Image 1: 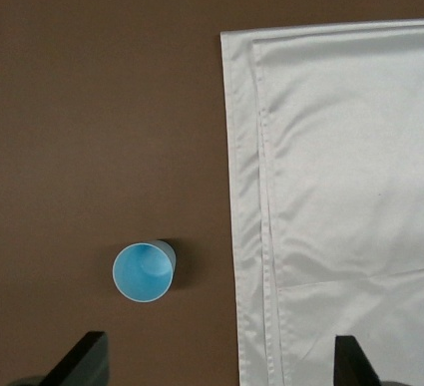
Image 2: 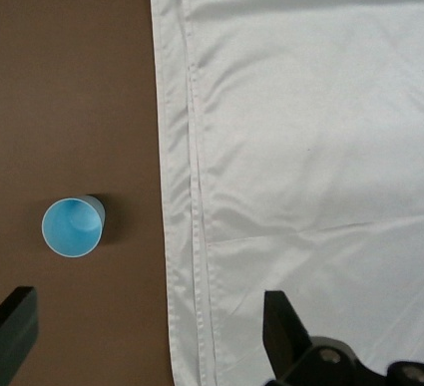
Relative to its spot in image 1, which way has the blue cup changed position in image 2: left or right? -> left
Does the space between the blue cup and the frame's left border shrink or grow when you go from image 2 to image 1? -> grow
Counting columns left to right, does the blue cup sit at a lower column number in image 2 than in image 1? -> yes
